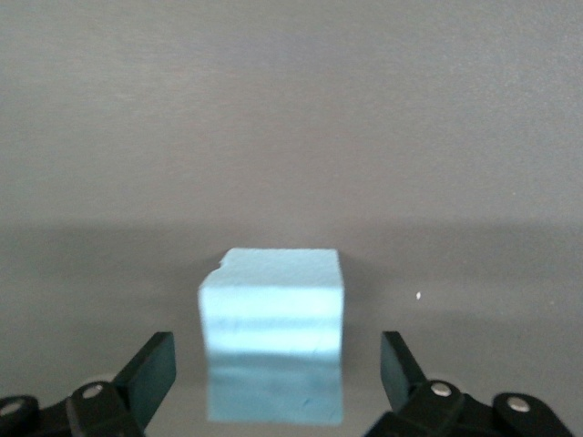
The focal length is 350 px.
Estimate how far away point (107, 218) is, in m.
0.19
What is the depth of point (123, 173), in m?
0.19
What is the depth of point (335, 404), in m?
0.17
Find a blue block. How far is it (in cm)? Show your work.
Pixel: (271, 304)
Opposite edges: (204, 335), (340, 336)
Apparent span = sqrt((340 - 204)**2 + (336 - 335)**2) = 136 px
Real span ~ 6.1 cm
Distance from the camera = focal length * real span / apparent span = 350 * 6.1 / 136 = 15.7 cm
